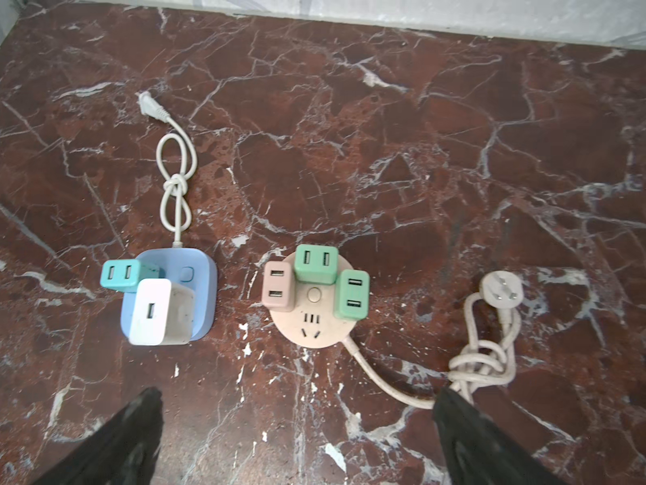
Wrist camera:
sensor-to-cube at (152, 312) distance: 23.0 centimetres
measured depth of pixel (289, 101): 40.5 centimetres
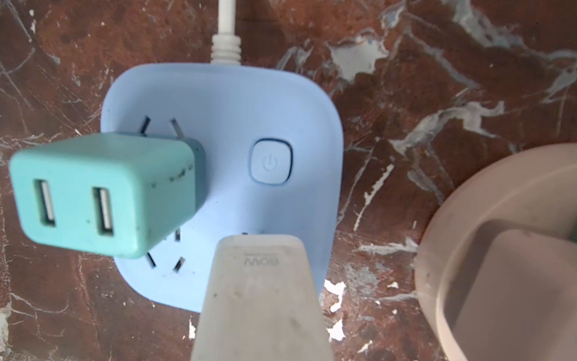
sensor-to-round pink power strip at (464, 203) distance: 13.0 centimetres
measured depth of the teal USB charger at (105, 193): 7.7 centimetres
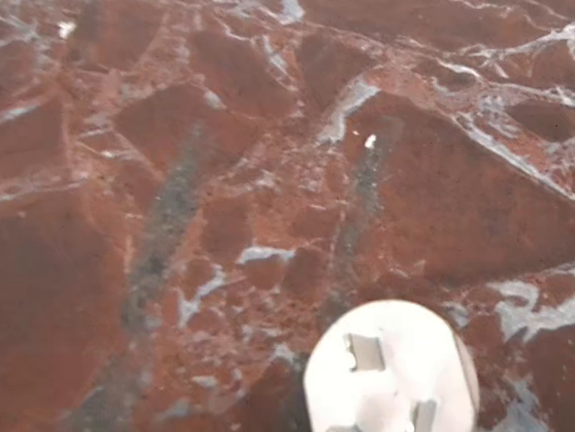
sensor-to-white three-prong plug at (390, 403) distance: 11.2 centimetres
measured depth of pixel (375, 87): 19.4 centimetres
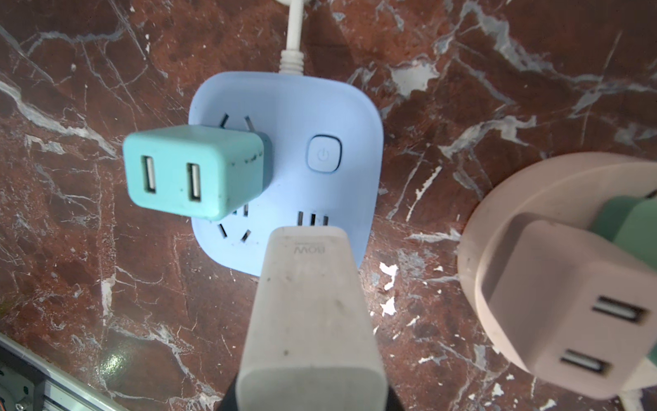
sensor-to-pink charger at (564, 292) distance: 8.6 centimetres
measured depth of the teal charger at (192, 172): 9.2 centimetres
